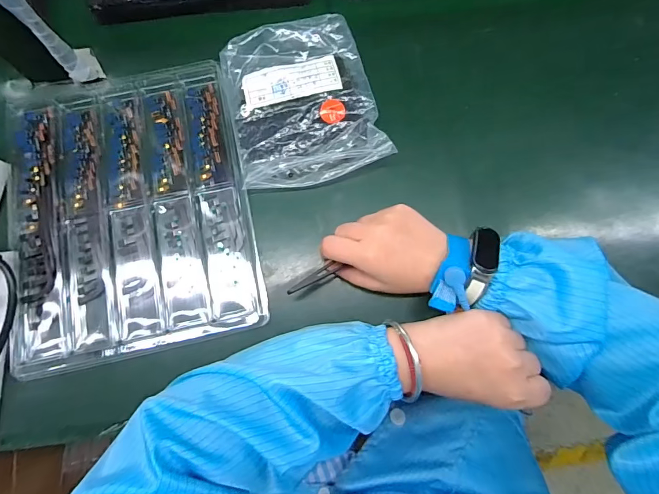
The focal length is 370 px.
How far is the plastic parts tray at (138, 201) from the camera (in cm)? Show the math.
Endpoints: (140, 74), (140, 352)
Actual size ~ 26.5 cm
Size in pixels = 352 - 74 = 278 px
Depth = focal length * actual size / size in pixels = 370 * 26.5 / 278 = 35.3 cm
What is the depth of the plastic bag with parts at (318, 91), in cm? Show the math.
Endpoints: (291, 21), (323, 183)
Actual size ~ 16.5 cm
Size in pixels = sqrt((323 - 291)**2 + (183 - 21)**2) = 165 px
Depth = focal length * actual size / size in pixels = 370 * 16.5 / 165 = 37.0 cm
